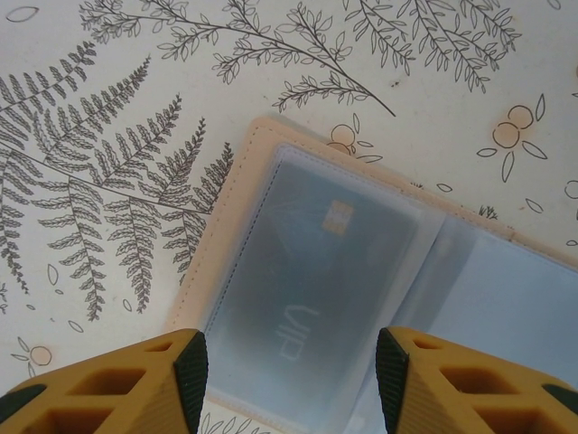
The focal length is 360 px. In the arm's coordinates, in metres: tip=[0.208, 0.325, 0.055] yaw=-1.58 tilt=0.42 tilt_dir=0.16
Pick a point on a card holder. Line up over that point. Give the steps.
Card holder: at (506, 298)
Going straight down, the gripper lands at: (299, 306)
Gap right in the image ~ 0.072 m
Gap up in the image ~ 0.003 m
Image right, in the arm's axes = (cos(yaw), sin(yaw)) = (cos(-1.58), sin(-1.58)) = (-0.009, -1.000)
Image up, in the arm's axes = (-sin(yaw), cos(yaw)) = (1.000, -0.009)
Move = gap right * image right + gap up * image up = 0.072 * (-0.009, -1.000) + 0.003 * (1.000, -0.009) = (0.002, -0.072) m
Target = tip + move = (0.208, 0.325) + (0.002, -0.072) = (0.210, 0.253) m
Distance to move = sqrt(0.002**2 + (-0.072)**2) = 0.072 m
Lined up already (within 0.02 m)? 0.072 >= 0.02, so no
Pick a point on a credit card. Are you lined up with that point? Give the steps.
Credit card: at (307, 271)
Going straight down, the gripper lands at: (299, 306)
Gap right in the image ~ 0.003 m
Gap up in the image ~ 0.012 m
Image right, in the arm's axes = (cos(yaw), sin(yaw)) = (cos(-1.58), sin(-1.58)) = (-0.009, -1.000)
Image up, in the arm's axes = (-sin(yaw), cos(yaw)) = (1.000, -0.009)
Move = gap right * image right + gap up * image up = 0.003 * (-0.009, -1.000) + 0.012 * (1.000, -0.009) = (0.012, -0.003) m
Target = tip + move = (0.208, 0.325) + (0.012, -0.003) = (0.220, 0.322) m
Distance to move = sqrt(0.012**2 + (-0.003)**2) = 0.012 m
Lined up (within 0.02 m)? 0.012 < 0.02, so yes
